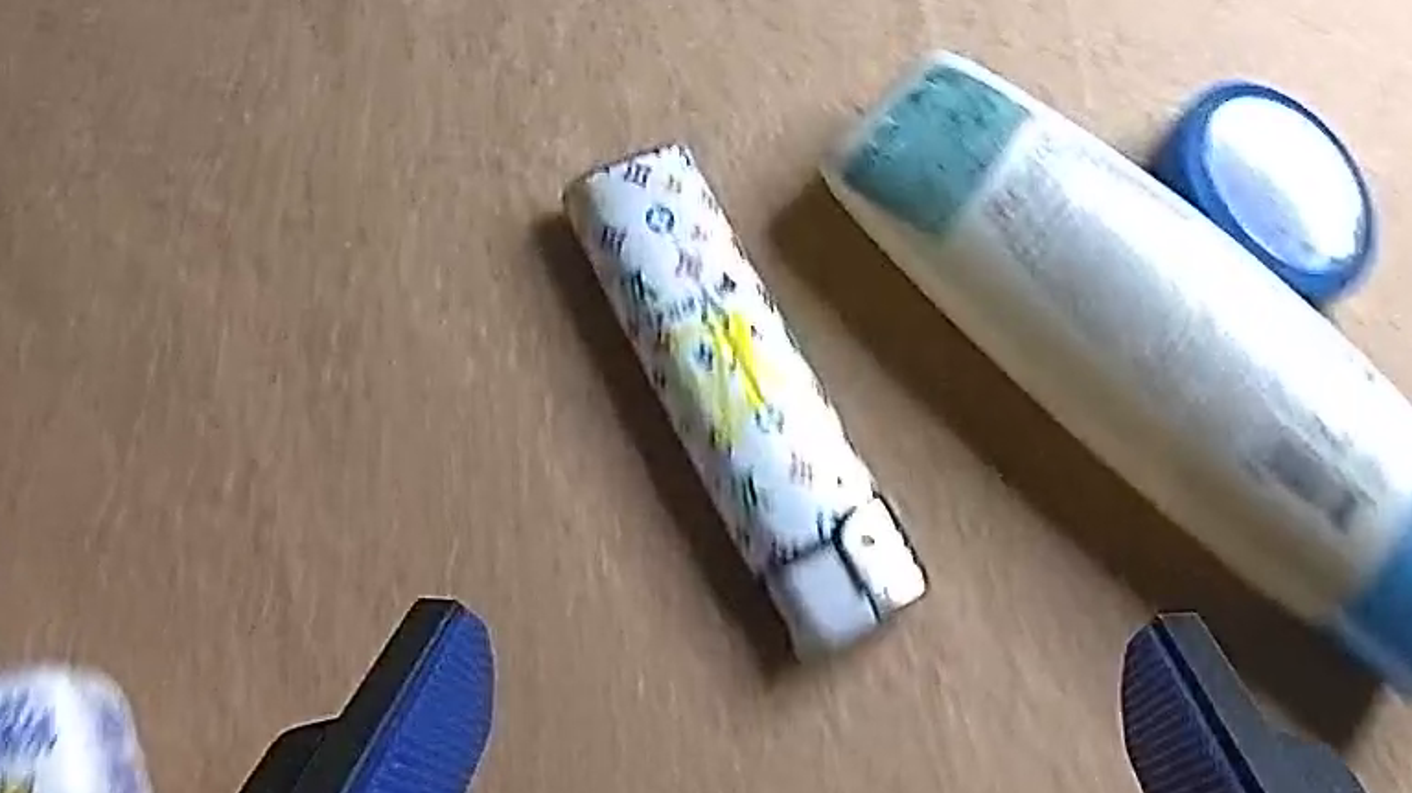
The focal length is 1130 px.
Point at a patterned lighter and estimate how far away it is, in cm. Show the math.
Pixel: (739, 394)
Edges: (610, 165), (875, 636)
Size in the image = sqrt((875 - 610)^2 + (636 - 165)^2) = 540 px
Physical size ≈ 8.3 cm
Distance = focal length * physical size / size in the image = 1130 * 8.3 / 540 = 17.4 cm
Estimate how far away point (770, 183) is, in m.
0.20
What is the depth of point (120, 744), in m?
0.12
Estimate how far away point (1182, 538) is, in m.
0.19
